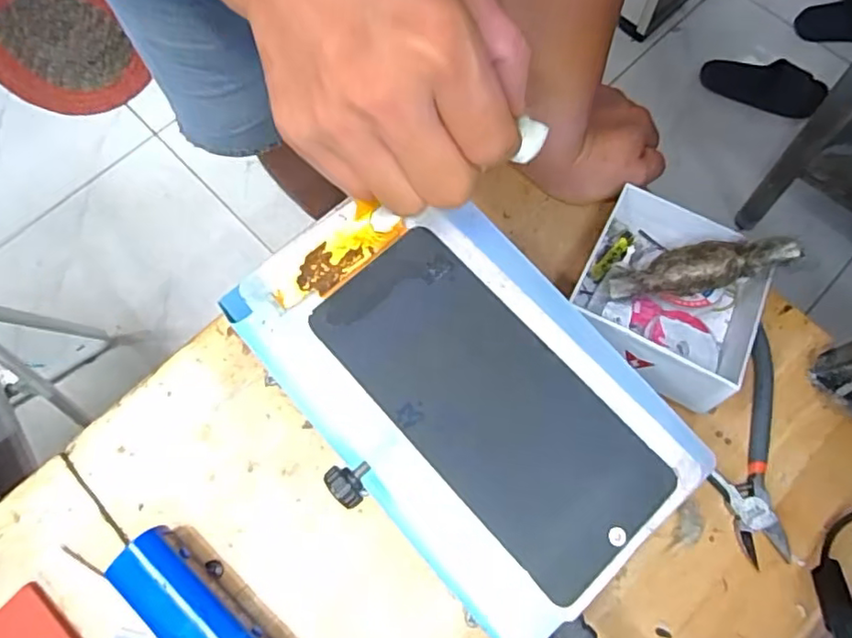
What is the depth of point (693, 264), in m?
0.352
